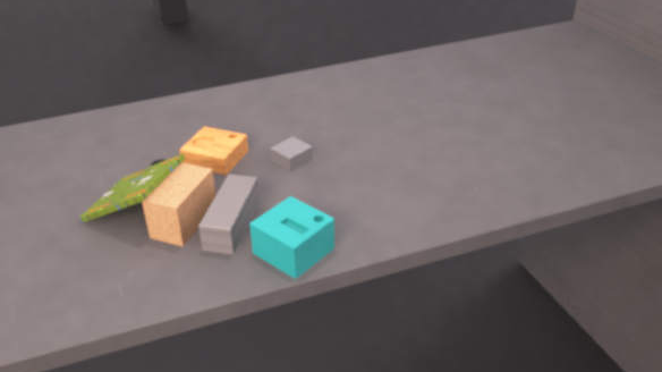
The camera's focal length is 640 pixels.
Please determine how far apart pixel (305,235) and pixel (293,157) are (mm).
222
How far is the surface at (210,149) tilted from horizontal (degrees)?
6
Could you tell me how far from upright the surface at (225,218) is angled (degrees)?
90
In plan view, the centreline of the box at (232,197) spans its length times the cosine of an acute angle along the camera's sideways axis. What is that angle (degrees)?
79
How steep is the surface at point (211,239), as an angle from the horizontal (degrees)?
90
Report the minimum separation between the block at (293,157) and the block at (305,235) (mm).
132
